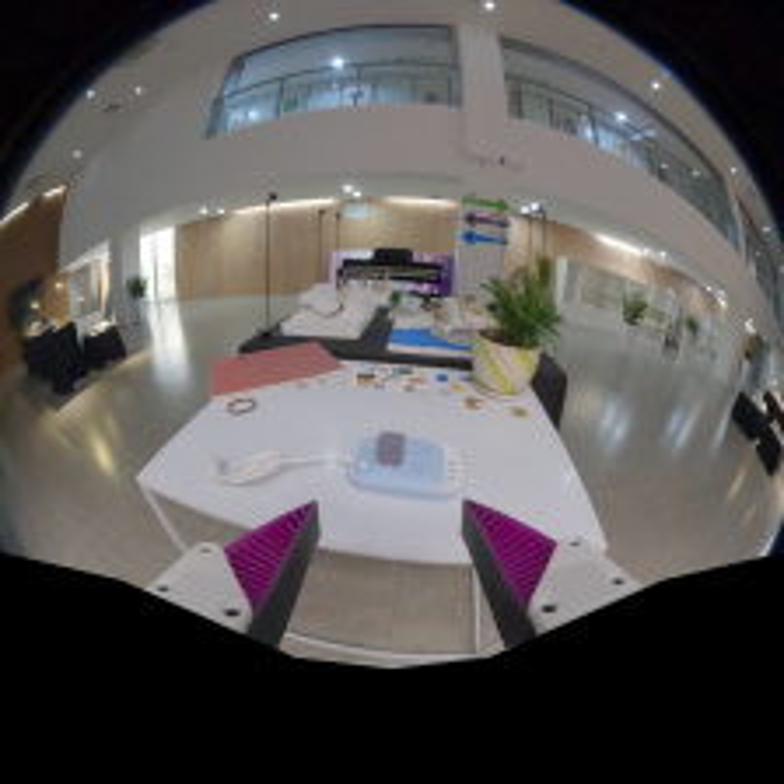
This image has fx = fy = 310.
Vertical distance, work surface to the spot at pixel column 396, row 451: 5.3 centimeters
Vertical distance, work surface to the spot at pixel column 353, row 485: 0.0 centimeters
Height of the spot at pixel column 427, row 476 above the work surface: 2.8 centimeters
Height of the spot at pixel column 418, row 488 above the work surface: 1.8 centimeters
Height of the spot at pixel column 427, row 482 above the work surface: 2.5 centimeters
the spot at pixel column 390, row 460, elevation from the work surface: 3.8 centimeters
